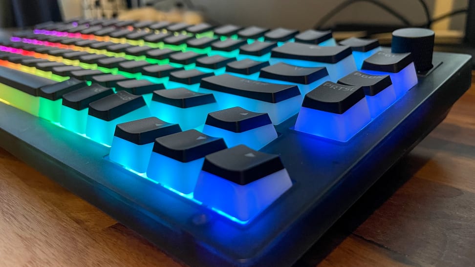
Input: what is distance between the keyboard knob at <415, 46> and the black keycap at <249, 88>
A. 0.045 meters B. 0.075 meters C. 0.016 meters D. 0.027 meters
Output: B
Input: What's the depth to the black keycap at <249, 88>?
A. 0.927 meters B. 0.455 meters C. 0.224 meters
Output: C
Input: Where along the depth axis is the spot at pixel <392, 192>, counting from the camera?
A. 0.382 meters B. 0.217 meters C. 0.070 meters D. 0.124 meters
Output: B
